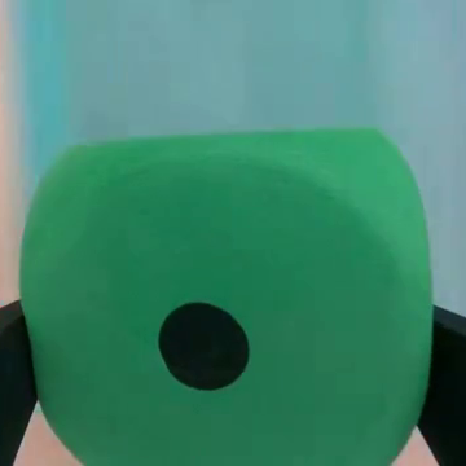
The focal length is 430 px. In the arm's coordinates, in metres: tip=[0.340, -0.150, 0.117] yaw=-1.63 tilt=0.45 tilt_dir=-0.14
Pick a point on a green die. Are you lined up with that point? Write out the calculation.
Green die: pixel (47, 325)
Going straight down, the gripper lands at: (213, 309)
Error right in the picture ≈ -0.036 m
Error up in the picture ≈ -0.001 m
Picture right, in the arm's axes = (cos(yaw), sin(yaw)) = (cos(-1.63), sin(-1.63)) = (-0.059, -0.998)
Picture up, in the arm's axes = (-sin(yaw), cos(yaw)) = (0.998, -0.059)
Move = error right × picture right + error up × picture up = -0.036 × (-0.059, -0.998) + (-0.001) × (0.998, -0.059) = (0.001, 0.036) m
Target = tip + move = (0.340, -0.150) + (0.001, 0.036) = (0.341, -0.114) m
Distance to move = √(0.001² + 0.036²) = 0.036 m
Lined up (within 0.02 m)? 0.036 ≥ 0.02, so no
